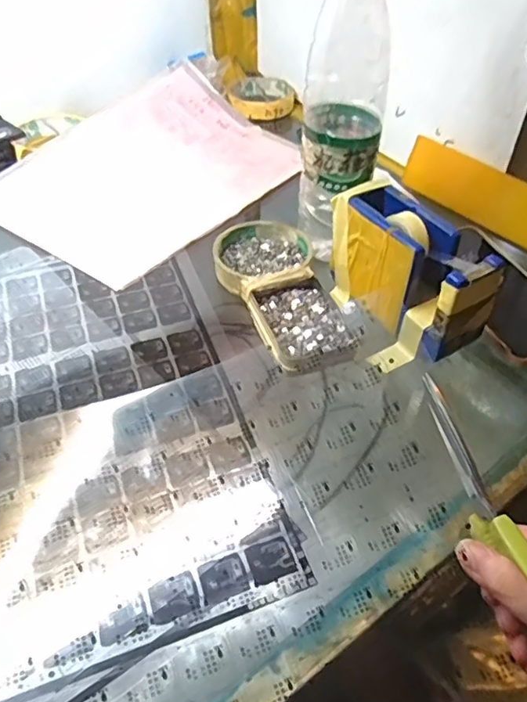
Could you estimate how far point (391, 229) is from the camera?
387 mm

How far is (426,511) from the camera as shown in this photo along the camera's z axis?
0.920 feet

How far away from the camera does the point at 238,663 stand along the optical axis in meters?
0.257

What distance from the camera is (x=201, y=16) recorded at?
747 millimetres

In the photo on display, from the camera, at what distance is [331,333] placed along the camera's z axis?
413 millimetres

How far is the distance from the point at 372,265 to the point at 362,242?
0.020 metres

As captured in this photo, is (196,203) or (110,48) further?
(110,48)

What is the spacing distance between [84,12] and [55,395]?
22.05 inches

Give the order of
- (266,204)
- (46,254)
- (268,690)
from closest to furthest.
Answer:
(268,690) < (46,254) < (266,204)

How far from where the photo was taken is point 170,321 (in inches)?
17.47

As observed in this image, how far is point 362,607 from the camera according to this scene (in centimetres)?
27.6

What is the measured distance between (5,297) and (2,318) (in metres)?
0.027

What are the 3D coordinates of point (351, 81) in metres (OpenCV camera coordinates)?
(0.072, -0.216, 0.450)

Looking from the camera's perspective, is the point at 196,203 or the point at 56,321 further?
the point at 196,203

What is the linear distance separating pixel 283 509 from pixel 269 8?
671mm

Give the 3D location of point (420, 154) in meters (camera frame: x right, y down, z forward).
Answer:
(0.168, -0.208, 0.586)

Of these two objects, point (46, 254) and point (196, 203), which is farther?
point (196, 203)

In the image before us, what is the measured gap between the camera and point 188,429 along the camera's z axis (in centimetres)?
36.2

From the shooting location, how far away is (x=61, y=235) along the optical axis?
0.557m

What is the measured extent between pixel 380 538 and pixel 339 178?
0.282m

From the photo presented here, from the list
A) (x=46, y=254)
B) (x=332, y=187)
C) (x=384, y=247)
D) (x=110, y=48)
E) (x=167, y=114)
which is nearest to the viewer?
(x=384, y=247)

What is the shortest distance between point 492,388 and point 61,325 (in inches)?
18.25

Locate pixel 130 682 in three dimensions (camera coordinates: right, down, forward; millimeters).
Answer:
(-62, 155, 246)
